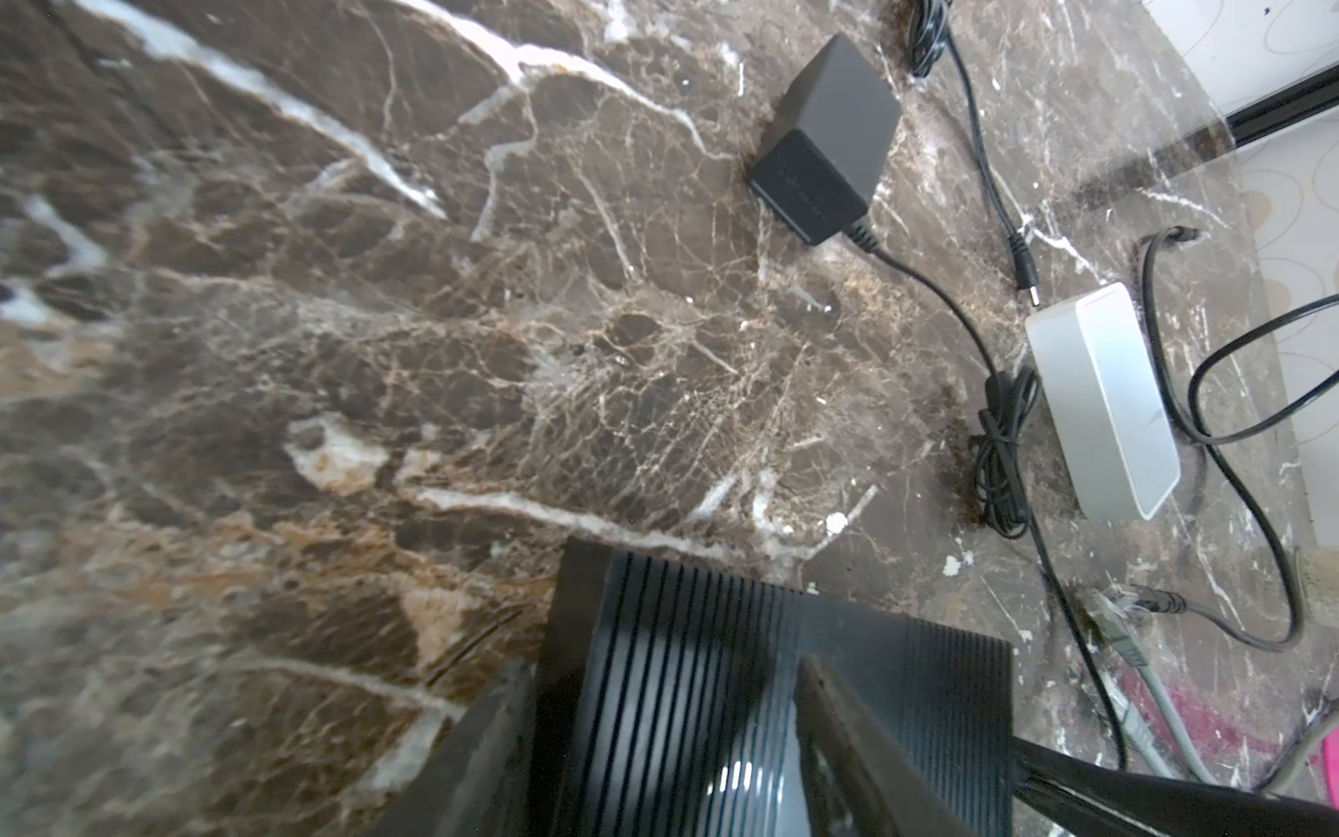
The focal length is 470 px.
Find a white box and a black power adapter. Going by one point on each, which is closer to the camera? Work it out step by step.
White box: at (1099, 385), depth ≈ 21.8 cm
Black power adapter: at (816, 172), depth ≈ 14.3 cm
Compare the depths: 14.3 < 21.8
Answer: black power adapter
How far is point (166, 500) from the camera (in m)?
0.080
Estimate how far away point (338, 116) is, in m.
0.101
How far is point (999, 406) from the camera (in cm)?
19.3
